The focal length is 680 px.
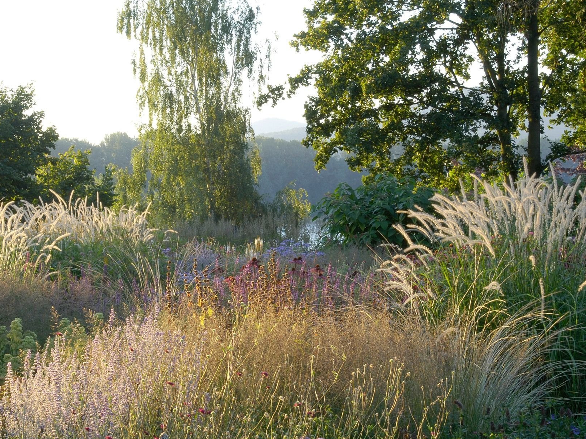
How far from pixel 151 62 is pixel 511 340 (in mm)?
19523

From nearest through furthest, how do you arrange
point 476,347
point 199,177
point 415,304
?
point 476,347 → point 415,304 → point 199,177

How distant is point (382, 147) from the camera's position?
18.2 m

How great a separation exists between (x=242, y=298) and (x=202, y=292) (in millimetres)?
339

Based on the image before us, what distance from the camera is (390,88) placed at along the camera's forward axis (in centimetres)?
1793

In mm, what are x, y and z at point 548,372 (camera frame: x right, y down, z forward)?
(1827, 1106, 4954)

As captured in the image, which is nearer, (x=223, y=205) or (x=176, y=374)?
(x=176, y=374)

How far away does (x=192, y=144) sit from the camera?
22646 mm

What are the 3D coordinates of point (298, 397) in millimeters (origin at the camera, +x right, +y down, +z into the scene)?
(28, 1044, 3933)

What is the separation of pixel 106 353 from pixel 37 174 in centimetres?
2329

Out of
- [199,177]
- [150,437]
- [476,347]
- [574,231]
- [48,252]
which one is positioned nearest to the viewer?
[150,437]

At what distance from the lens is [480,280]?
5478 mm

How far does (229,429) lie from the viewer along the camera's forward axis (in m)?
3.21

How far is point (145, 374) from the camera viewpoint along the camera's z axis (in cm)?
359

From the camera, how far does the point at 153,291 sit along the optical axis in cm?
682

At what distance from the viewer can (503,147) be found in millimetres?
18057

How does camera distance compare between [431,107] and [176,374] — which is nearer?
[176,374]

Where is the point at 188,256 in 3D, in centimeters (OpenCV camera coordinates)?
(-148, 52, 953)

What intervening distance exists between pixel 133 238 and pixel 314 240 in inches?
255

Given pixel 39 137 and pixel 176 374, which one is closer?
pixel 176 374

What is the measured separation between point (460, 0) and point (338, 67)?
11.2 ft

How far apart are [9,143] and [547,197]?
20.2 meters

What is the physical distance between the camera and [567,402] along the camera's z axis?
15.8 feet
